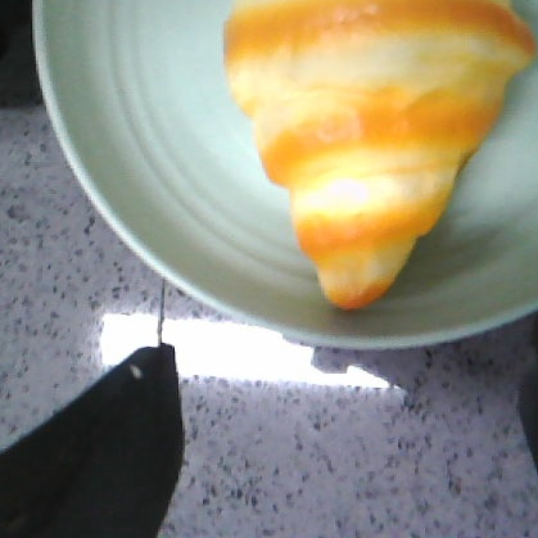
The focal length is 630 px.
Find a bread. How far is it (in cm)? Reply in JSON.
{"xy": [378, 43], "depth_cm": 14.7}
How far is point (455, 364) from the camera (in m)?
0.20
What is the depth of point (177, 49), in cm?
20.7
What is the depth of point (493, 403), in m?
0.19
